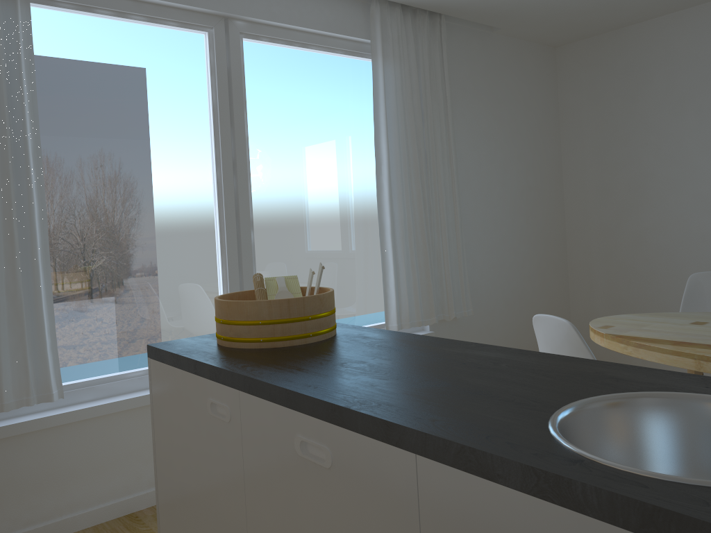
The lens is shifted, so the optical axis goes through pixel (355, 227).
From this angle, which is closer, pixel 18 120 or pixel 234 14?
pixel 18 120

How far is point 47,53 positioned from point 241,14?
102 centimetres

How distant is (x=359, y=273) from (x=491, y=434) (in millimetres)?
2975

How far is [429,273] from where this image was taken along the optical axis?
3991 mm

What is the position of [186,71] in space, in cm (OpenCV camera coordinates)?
(-89, -82, 323)

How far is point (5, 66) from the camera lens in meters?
2.60

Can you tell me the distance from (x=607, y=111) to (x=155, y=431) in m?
4.27

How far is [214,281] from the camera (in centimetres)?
329

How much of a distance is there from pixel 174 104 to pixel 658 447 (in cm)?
276

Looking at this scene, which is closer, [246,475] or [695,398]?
[695,398]

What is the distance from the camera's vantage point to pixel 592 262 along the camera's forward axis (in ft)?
16.6

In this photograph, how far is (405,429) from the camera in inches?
39.9

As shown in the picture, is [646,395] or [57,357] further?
[57,357]

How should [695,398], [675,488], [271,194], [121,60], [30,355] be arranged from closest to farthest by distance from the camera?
[675,488], [695,398], [30,355], [121,60], [271,194]

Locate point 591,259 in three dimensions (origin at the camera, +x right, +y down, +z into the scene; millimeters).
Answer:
(1946, 265, 5058)

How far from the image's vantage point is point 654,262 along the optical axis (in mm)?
4659

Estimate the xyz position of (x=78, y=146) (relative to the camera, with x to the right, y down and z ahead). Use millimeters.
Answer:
(-1301, -380, 2883)

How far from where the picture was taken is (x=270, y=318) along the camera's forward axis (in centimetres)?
176

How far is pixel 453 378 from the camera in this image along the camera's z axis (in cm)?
130

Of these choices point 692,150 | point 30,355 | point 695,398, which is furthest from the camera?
point 692,150

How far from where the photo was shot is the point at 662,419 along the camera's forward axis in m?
1.09

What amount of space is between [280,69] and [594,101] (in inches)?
108

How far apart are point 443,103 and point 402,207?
86cm
